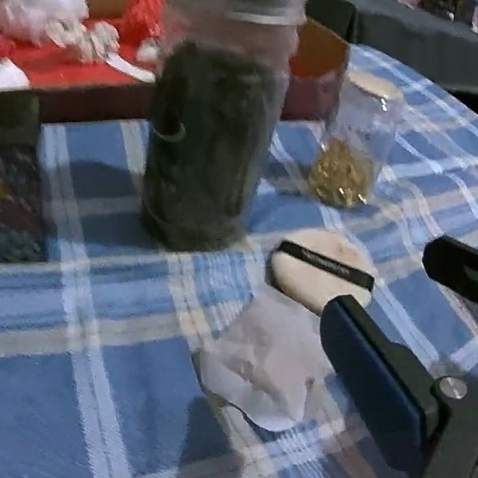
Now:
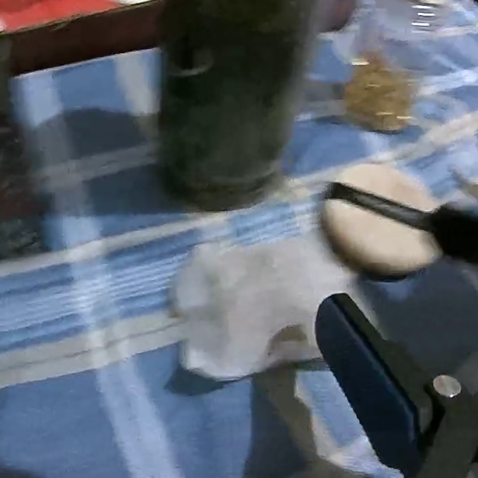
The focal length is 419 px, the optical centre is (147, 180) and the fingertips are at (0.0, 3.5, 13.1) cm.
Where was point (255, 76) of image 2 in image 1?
[223, 147]
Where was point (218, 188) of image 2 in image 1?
[187, 233]
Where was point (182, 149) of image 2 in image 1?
[161, 198]
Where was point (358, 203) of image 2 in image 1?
[302, 258]
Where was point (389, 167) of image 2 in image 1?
[339, 235]
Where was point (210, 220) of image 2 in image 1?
[177, 257]
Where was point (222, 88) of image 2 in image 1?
[198, 154]
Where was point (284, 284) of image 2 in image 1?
[230, 311]
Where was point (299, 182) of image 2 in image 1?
[256, 239]
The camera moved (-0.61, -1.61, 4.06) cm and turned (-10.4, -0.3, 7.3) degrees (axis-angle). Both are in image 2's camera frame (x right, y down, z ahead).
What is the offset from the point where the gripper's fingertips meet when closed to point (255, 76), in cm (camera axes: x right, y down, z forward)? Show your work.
Match in image 1: (223, 147)
Lens distortion: too large to triangulate
Depth ≈ 11.9 cm
Right of the camera ≈ 3.2 cm
Down from the camera ≈ -3.1 cm
From the fingertips = (right, down, depth) − fingertips = (3.2, -3.1, 11.9) − (0.0, 3.5, 13.1) = (3.2, -6.6, -1.2) cm
Between the fingers? no
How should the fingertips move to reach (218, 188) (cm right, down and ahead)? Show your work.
Match in image 1: (187, 233)
Lens distortion: small
Without the rotation = (187, 233) rotated by (10.4, 0.3, -7.3) degrees = (191, 151)
Parallax in y = 151 − 188 = -37 px
Pixels from centre = 151 − 180 = -29 px
Depth = (focal length × move down − pixels from centre × move ahead) ÷ parallax = (419 × (-1.61) − (-29) × 4.06) ÷ (-37) = (-674.59 − (-117.74)) ÷ (-37) = -556.85 ÷ (-37) = 15.1 cm
Right of the camera = (x − centre x) × depth ÷ focal length = (218 − 147) × 15.1 ÷ 419 = 2.6 cm
Down from the camera = (y − centre y) × depth ÷ focal length = (188 − 180) × 15.1 ÷ 419 = 0.3 cm
From the fingertips = (right, down, depth) − fingertips = (2.6, 0.3, 15.1) − (0.0, 3.5, 13.1) = (2.6, -3.2, 2.0) cm
Between the fingers? no
